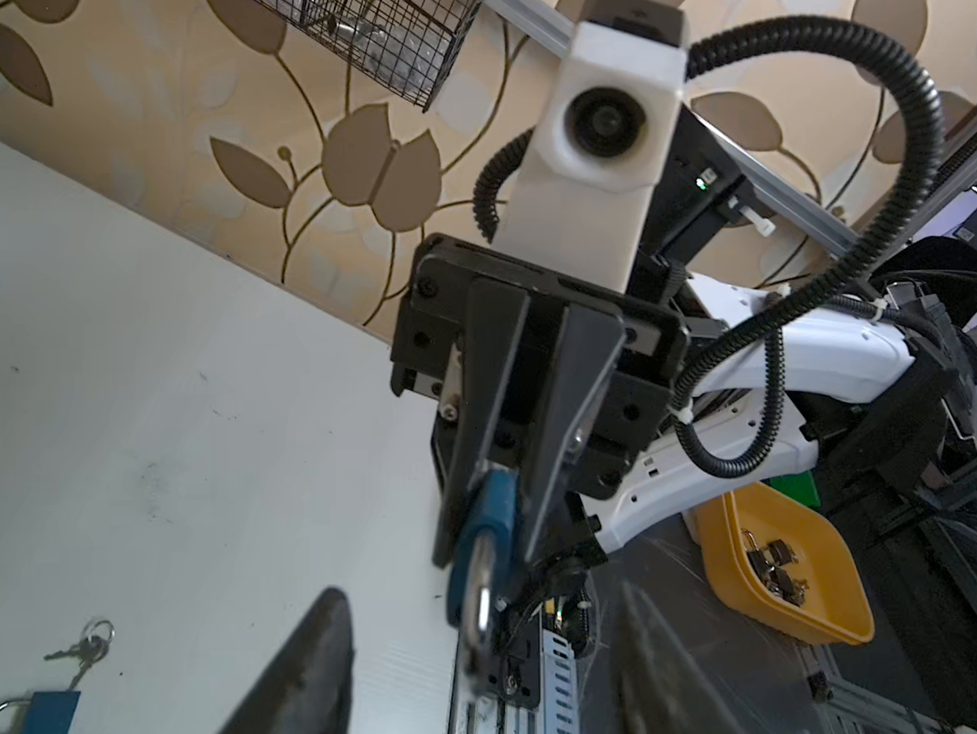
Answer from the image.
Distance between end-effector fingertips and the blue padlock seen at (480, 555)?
1.2 cm
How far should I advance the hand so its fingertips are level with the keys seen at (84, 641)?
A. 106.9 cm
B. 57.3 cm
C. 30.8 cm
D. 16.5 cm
D
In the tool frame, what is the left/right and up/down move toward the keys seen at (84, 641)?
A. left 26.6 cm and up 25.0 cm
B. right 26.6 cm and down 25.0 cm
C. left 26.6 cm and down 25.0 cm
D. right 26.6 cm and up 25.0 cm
C
